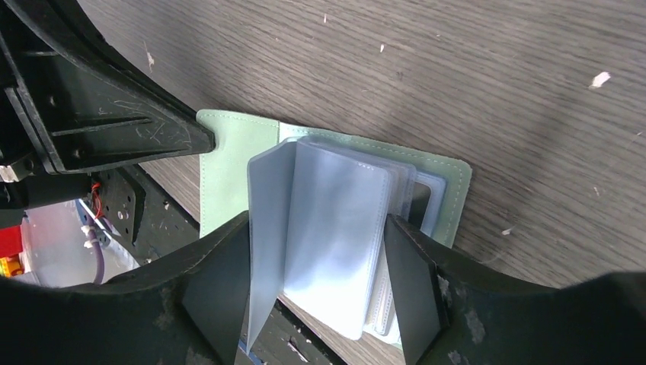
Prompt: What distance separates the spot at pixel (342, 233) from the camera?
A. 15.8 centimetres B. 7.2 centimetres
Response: A

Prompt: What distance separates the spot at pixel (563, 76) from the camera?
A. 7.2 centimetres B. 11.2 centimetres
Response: B

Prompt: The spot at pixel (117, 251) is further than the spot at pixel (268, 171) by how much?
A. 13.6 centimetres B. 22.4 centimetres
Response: B

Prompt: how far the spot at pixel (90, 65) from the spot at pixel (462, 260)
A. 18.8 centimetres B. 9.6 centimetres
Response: A

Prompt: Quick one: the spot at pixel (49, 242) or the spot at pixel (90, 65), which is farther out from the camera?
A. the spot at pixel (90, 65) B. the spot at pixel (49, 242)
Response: B

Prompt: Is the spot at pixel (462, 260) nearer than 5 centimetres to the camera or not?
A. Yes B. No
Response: B

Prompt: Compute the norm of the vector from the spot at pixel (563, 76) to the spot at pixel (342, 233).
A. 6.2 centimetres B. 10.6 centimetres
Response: B

